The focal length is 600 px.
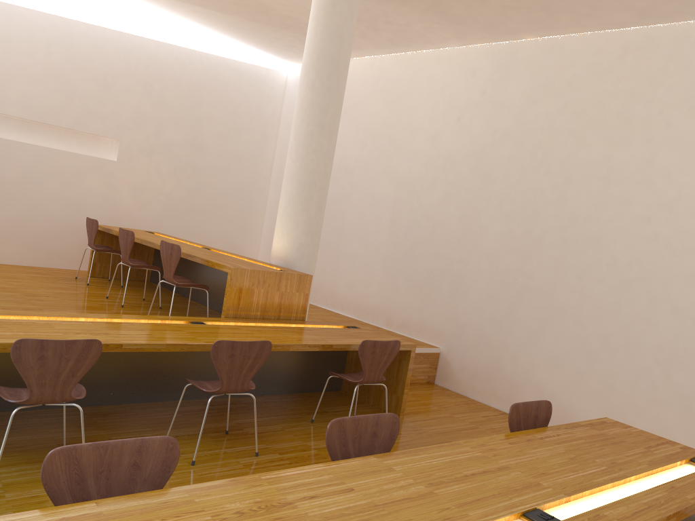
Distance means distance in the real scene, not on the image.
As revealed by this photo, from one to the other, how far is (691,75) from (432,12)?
226 cm

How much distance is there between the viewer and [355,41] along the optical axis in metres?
6.90

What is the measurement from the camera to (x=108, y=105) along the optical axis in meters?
7.23

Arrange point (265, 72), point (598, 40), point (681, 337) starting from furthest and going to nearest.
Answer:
point (265, 72), point (598, 40), point (681, 337)

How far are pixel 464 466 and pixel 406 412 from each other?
2760 mm

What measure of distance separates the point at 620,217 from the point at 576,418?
1696 millimetres

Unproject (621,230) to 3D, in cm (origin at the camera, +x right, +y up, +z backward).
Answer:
(221, 24, -486)

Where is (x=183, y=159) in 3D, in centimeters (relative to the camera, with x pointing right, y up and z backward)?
(-216, 134, -793)

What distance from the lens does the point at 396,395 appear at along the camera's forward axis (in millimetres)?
4787

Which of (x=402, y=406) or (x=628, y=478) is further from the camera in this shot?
(x=402, y=406)

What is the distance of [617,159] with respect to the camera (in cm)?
494

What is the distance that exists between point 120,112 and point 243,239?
238 centimetres

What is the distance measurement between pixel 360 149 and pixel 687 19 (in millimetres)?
3745

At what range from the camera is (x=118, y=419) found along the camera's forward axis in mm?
3743

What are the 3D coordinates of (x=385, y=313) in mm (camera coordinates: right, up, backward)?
(432, -600, -6784)

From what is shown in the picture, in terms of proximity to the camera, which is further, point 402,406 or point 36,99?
point 36,99

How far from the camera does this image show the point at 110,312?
5.11 m

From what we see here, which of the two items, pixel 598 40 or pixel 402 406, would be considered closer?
pixel 402 406

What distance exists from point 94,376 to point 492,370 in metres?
3.49

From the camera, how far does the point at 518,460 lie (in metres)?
2.42

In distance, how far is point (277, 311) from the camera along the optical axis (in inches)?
188

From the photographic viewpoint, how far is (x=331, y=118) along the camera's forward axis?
537 cm

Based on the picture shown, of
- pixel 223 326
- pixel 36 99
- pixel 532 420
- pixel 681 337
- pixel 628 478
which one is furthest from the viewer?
pixel 36 99
